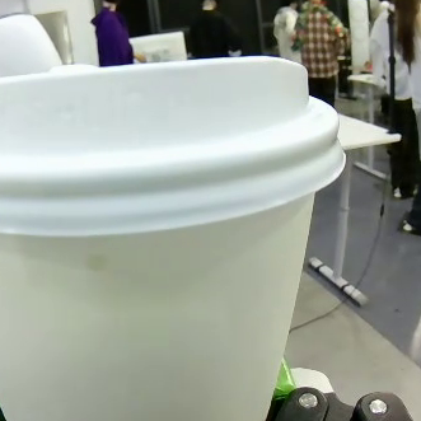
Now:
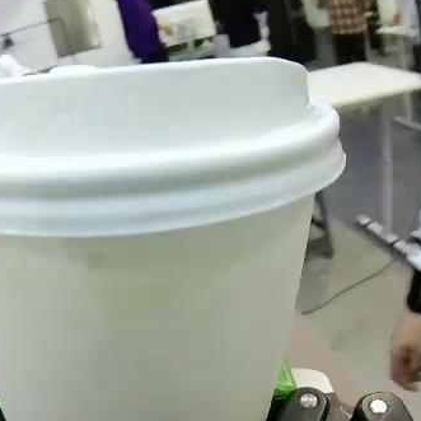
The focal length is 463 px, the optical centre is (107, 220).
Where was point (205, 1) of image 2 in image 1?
[181, 34]
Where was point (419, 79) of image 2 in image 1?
[384, 134]
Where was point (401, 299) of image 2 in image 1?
[349, 339]
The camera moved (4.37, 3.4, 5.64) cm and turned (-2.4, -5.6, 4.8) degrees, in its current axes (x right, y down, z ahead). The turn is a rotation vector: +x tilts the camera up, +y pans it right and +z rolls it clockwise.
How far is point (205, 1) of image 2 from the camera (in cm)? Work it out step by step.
In image 1: (181, 34)
Lens distortion: too large to triangulate
Depth by eye: about 463.3 cm
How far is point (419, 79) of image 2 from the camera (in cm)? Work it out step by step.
In image 1: (384, 134)
Lens distortion: too large to triangulate
Depth by eye: about 162.7 cm
